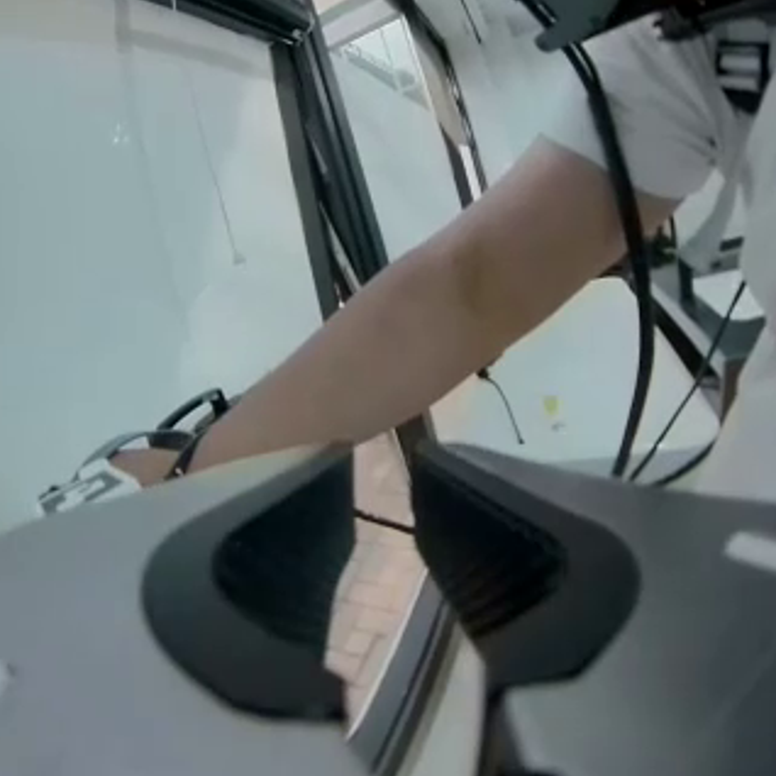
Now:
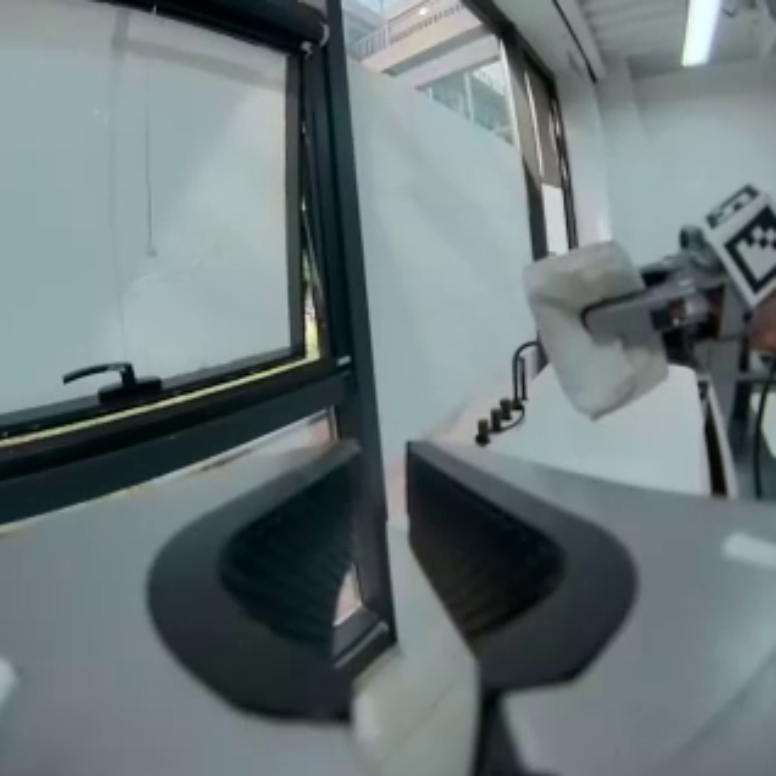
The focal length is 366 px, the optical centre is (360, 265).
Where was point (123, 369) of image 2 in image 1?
[214, 397]
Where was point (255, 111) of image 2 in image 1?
[256, 105]
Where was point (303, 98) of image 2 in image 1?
[302, 91]
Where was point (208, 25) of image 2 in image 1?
[206, 15]
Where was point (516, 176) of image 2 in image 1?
[438, 139]
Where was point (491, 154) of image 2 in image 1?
[419, 122]
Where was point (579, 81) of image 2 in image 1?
[470, 44]
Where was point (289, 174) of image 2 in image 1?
[296, 165]
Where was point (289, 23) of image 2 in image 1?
[276, 8]
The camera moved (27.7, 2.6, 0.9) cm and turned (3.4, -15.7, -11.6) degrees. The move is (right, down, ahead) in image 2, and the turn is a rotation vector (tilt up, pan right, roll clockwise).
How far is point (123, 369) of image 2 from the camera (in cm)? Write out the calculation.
In image 1: (214, 397)
Lens distortion: too large to triangulate
Estimated depth ~ 53.5 cm
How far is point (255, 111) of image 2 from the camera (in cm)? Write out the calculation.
In image 1: (256, 105)
Lens distortion: too large to triangulate
Estimated depth ~ 74.1 cm
